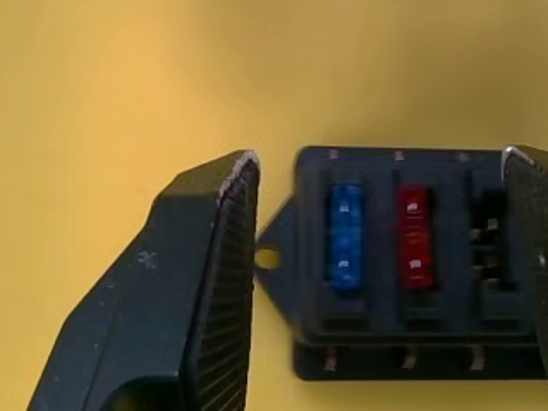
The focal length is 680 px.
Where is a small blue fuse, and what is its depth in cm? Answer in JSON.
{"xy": [344, 234], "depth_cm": 13.2}
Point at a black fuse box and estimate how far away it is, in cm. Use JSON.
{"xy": [389, 262], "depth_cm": 13.4}
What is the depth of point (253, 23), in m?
0.173
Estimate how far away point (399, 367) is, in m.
0.139
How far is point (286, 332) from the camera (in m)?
0.145
